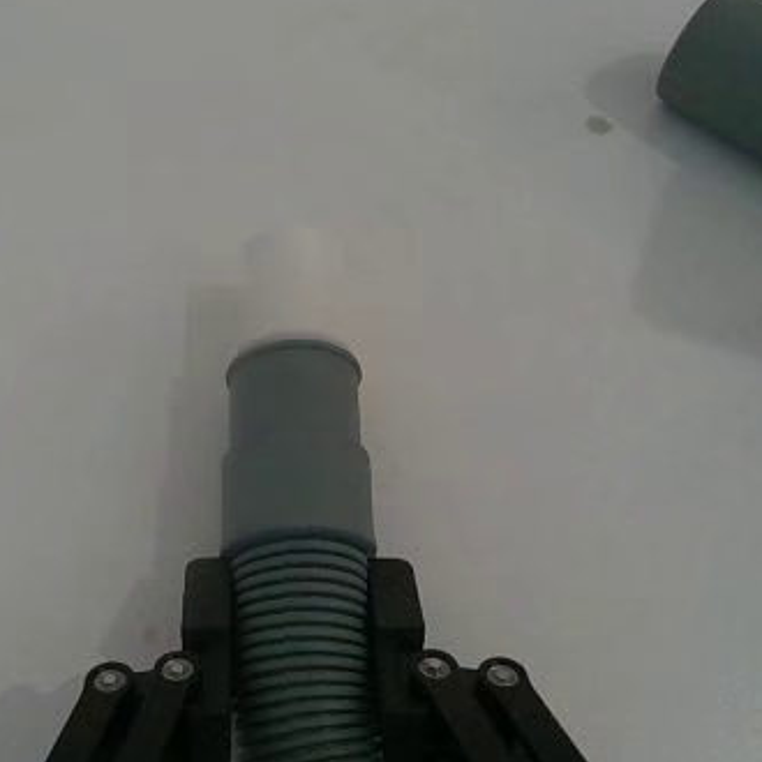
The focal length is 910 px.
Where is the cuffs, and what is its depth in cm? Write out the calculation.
Pixel: (301, 430)
Edges: (230, 443), (361, 441)
Apparent size = sqrt((361 - 230)^2 + (443 - 441)^2) = 131 px
Real size: about 2.2 cm
Depth = focal length * real size / apparent size = 910 * 2.2 / 131 = 15.3 cm
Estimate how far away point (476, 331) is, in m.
0.17
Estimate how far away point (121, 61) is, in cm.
17.8
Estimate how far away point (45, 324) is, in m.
0.15
